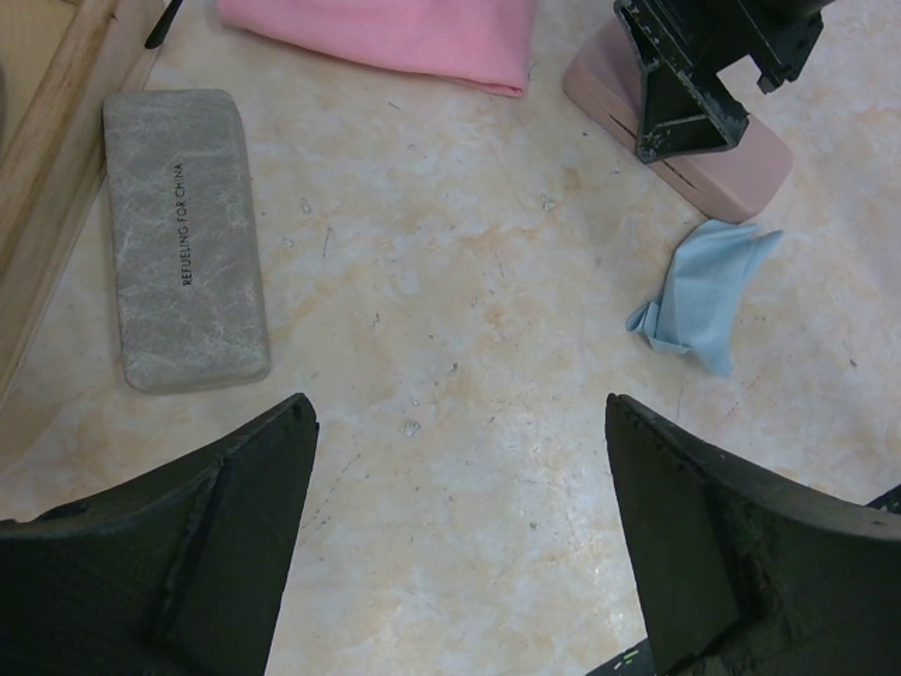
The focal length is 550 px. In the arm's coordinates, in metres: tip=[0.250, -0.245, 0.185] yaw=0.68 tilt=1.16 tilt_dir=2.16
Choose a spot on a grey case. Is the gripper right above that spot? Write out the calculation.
Grey case: at (189, 285)
Spot straight below the gripper: (406, 454)
Gap right in the picture ≈ -0.114 m
Gap up in the picture ≈ 0.079 m
Picture right, in the arm's axes = (cos(yaw), sin(yaw)) = (cos(0.68), sin(0.68)) = (0.778, 0.629)
Picture up, in the arm's axes = (-sin(yaw), cos(yaw)) = (-0.629, 0.778)
Move = gap right × picture right + gap up × picture up = -0.114 × (0.778, 0.629) + 0.079 × (-0.629, 0.778) = (-0.138, -0.010) m
Target = tip + move = (0.250, -0.245) + (-0.138, -0.010) = (0.112, -0.255) m
Length of the move = √((-0.138)² + (-0.010)²) = 0.138 m
Lined up (within 0.02 m)? 0.138 ≥ 0.02, so no
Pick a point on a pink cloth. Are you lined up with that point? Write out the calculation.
Pink cloth: at (470, 42)
Spot straight below the gripper: (406, 454)
Gap right in the picture ≈ 0.032 m
Gap up in the picture ≈ 0.259 m
Picture right, in the arm's axes = (cos(yaw), sin(yaw)) = (cos(0.68), sin(0.68)) = (0.778, 0.629)
Picture up, in the arm's axes = (-sin(yaw), cos(yaw)) = (-0.629, 0.778)
Move = gap right × picture right + gap up × picture up = 0.032 × (0.778, 0.629) + 0.259 × (-0.629, 0.778) = (-0.138, 0.222) m
Target = tip + move = (0.250, -0.245) + (-0.138, 0.222) = (0.112, -0.023) m
Length of the move = √((-0.138)² + 0.222²) = 0.261 m
Lined up (within 0.02 m)? 0.261 ≥ 0.02, so no
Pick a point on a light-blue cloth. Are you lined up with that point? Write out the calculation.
Light-blue cloth: at (711, 268)
Spot straight below the gripper: (406, 454)
Gap right in the picture ≈ 0.200 m
Gap up in the picture ≈ 0.124 m
Picture right, in the arm's axes = (cos(yaw), sin(yaw)) = (cos(0.68), sin(0.68)) = (0.778, 0.629)
Picture up, in the arm's axes = (-sin(yaw), cos(yaw)) = (-0.629, 0.778)
Move = gap right × picture right + gap up × picture up = 0.200 × (0.778, 0.629) + 0.124 × (-0.629, 0.778) = (0.078, 0.222) m
Target = tip + move = (0.250, -0.245) + (0.078, 0.222) = (0.328, -0.023) m
Length of the move = √(0.078² + 0.222²) = 0.235 m
Lined up (within 0.02 m)? 0.235 ≥ 0.02, so no
